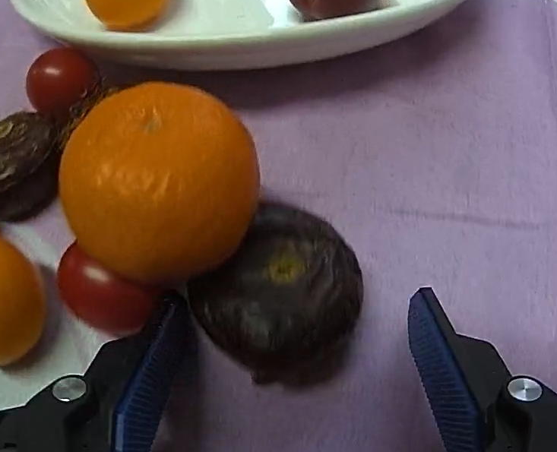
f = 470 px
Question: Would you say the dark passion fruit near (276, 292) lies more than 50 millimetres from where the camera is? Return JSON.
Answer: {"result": true}

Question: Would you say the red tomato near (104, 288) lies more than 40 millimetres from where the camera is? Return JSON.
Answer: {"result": true}

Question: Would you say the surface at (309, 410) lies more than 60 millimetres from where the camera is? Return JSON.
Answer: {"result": true}

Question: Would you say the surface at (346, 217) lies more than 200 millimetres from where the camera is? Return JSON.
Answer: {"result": false}

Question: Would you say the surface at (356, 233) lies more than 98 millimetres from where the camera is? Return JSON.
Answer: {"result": true}

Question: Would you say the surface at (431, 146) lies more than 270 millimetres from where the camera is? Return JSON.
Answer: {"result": false}

